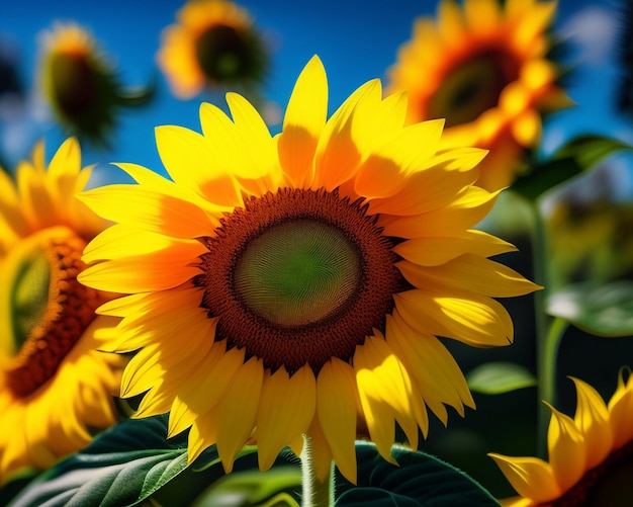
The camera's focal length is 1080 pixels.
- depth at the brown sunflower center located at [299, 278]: 558 millimetres
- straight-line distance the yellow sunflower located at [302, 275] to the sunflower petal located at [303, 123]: 80 millimetres
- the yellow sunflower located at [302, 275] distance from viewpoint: 558 millimetres
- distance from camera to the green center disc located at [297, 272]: 559 millimetres
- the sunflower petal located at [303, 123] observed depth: 532 millimetres
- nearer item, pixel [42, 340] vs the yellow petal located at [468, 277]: the yellow petal located at [468, 277]
